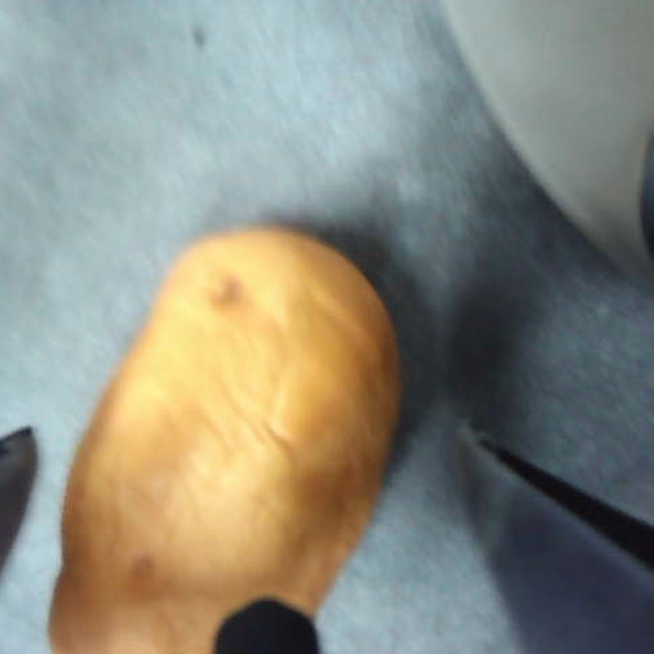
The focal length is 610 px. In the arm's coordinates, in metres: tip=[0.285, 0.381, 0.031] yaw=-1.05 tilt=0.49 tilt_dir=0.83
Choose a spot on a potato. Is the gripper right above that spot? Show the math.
Potato: at (236, 436)
Spot straight below the gripper: (258, 443)
Error right in the image ≈ 0.001 m
Error up in the image ≈ 0.004 m
Image right, in the arm's axes = (cos(yaw), sin(yaw)) = (cos(-1.05), sin(-1.05)) = (0.498, -0.867)
Image up, in the arm's axes = (-sin(yaw), cos(yaw)) = (0.867, 0.498)
Move = error right * image right + error up * image up = 0.001 * (0.498, -0.867) + 0.004 * (0.867, 0.498) = (0.004, 0.001) m
New position = tip + move = (0.285, 0.381) + (0.004, 0.001) = (0.289, 0.382) m
Length of the move = sqrt(0.004^2 + 0.001^2) = 0.004 m
Lined up (within 0.02 m)? 0.004 < 0.02, so yes
